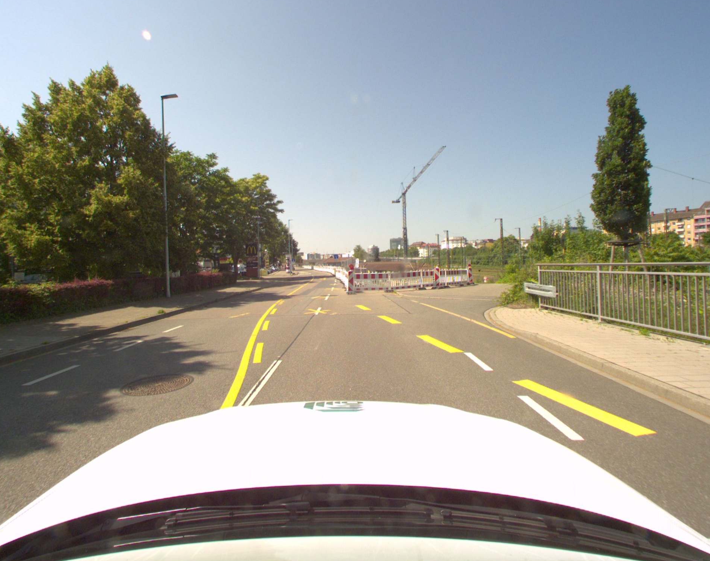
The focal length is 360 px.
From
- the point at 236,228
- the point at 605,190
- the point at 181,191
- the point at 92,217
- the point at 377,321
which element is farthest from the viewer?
the point at 236,228

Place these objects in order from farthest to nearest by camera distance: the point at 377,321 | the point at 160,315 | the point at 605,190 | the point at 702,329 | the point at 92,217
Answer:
1. the point at 92,217
2. the point at 160,315
3. the point at 605,190
4. the point at 377,321
5. the point at 702,329

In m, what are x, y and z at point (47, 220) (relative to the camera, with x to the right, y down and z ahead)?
(-13.17, -2.51, 14.51)

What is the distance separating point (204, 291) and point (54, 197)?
9376 mm

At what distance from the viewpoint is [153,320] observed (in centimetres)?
1088

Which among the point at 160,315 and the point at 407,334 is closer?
the point at 407,334

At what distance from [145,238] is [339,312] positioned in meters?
10.5

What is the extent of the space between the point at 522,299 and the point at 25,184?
19.7 metres

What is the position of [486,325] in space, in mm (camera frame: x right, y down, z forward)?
(3012, 1009, 8771)

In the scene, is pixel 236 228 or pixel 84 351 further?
pixel 236 228

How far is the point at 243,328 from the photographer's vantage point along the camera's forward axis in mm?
8853

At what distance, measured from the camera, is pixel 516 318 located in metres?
9.42

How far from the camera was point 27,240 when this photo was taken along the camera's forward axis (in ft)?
44.3

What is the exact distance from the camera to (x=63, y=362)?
6.04 meters

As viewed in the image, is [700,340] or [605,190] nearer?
[700,340]

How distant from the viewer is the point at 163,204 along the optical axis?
17.4m

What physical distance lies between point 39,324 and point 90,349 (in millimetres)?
4128

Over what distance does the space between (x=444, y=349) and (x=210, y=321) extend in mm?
7029

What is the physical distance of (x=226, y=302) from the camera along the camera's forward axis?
54.6 ft

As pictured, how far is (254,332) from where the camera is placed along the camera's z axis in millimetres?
8262

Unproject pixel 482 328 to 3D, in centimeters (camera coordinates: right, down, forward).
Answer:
(281, 104, 847)

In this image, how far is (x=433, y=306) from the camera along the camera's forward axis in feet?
41.4

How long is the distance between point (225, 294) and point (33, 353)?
14.3 meters
